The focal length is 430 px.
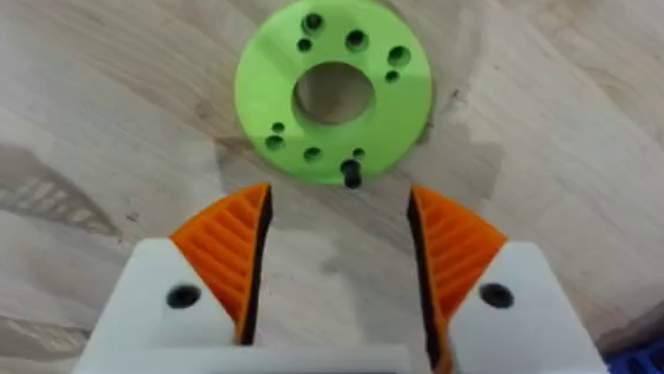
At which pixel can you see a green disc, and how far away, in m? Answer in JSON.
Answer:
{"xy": [333, 91], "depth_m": 0.205}

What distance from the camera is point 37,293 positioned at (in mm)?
274

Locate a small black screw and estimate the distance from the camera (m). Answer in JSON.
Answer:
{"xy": [351, 174], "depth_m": 0.205}

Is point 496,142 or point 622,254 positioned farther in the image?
point 622,254

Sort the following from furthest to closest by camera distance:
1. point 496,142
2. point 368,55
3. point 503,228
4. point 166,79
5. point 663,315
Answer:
point 663,315 → point 503,228 → point 496,142 → point 166,79 → point 368,55

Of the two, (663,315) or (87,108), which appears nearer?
(87,108)

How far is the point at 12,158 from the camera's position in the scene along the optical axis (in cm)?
22.1

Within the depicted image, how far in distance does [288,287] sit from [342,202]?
73 mm

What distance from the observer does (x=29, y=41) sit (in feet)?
0.625

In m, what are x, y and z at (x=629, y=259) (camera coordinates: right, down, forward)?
(0.185, 0.045, 0.272)

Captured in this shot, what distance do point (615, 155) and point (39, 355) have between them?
391 mm

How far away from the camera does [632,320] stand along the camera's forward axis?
30.2cm

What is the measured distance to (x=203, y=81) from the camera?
0.203 metres

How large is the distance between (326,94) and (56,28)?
12.1 centimetres

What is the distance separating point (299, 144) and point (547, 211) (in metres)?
0.151

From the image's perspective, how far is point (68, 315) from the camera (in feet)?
0.937

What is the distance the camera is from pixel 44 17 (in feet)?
0.608

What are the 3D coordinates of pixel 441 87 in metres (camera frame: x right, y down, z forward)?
(0.053, -0.048, 0.208)

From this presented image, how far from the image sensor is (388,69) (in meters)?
0.184
